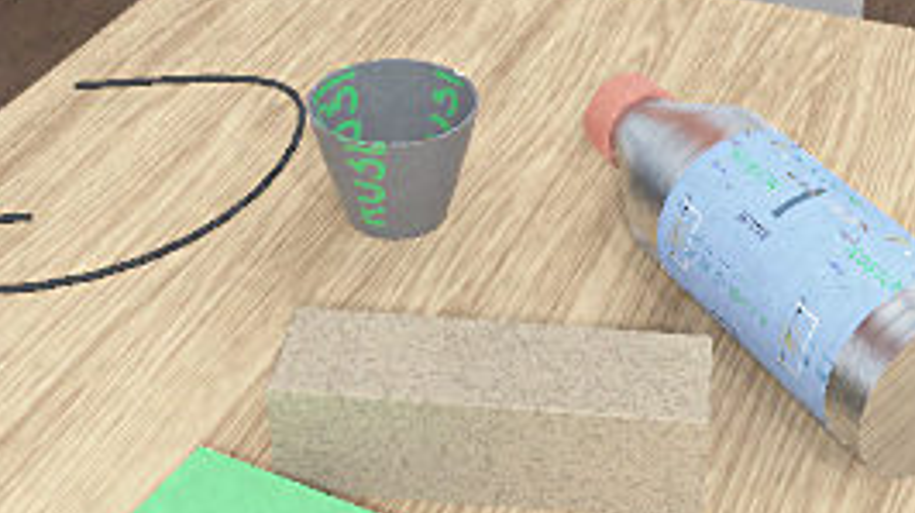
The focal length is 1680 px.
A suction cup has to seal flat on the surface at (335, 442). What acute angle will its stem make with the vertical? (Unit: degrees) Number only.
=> 90
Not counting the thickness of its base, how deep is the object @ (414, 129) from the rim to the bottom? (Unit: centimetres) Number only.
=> 3.4
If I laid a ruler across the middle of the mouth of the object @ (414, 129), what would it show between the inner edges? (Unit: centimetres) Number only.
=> 5.3
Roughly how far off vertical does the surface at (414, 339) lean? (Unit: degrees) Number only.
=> 90
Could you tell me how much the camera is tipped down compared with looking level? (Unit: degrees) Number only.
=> 36
